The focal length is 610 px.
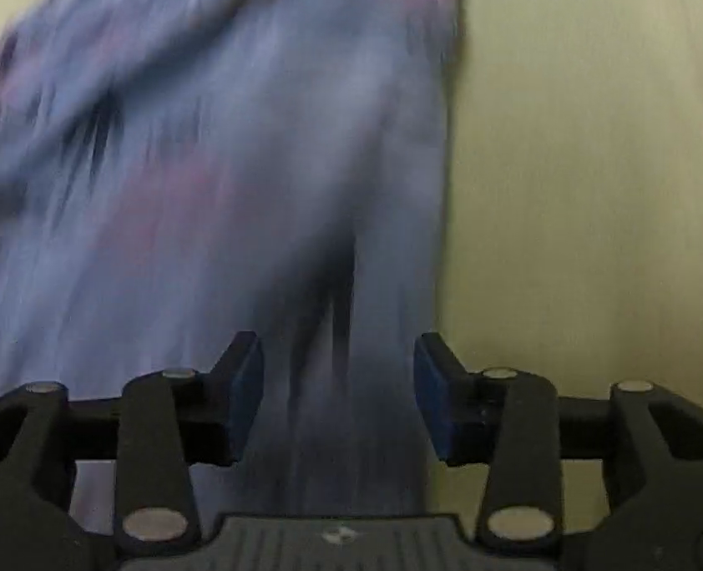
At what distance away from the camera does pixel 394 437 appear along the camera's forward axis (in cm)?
13.8

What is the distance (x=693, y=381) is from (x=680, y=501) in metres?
0.076

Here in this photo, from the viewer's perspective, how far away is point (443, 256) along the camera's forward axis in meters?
0.167

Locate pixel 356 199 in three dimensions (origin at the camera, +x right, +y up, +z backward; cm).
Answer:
(0.1, 2.5, -17.8)

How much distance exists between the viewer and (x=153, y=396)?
0.093m

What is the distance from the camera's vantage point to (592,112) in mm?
172

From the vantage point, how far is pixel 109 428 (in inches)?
3.47

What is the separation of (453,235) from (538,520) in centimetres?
11.4

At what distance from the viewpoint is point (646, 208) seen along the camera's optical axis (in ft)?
0.493

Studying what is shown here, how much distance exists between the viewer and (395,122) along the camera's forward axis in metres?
0.190

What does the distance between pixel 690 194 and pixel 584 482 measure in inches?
3.18

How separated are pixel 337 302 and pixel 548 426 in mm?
82

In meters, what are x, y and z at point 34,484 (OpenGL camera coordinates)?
(-0.037, -0.025, -0.065)

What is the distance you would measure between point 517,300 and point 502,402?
5.8 cm

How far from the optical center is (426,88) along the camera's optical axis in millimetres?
195

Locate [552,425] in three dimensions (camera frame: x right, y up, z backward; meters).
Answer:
(0.028, -0.020, -0.084)

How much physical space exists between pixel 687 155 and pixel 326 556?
0.484ft

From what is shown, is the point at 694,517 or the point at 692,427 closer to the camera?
the point at 694,517

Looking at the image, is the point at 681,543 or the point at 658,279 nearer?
the point at 681,543

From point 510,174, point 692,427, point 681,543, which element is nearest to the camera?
point 681,543

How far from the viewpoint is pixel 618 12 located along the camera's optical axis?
0.613 feet

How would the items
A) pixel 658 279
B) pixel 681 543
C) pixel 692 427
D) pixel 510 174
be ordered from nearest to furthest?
pixel 681 543, pixel 692 427, pixel 658 279, pixel 510 174

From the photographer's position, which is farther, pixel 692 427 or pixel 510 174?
pixel 510 174
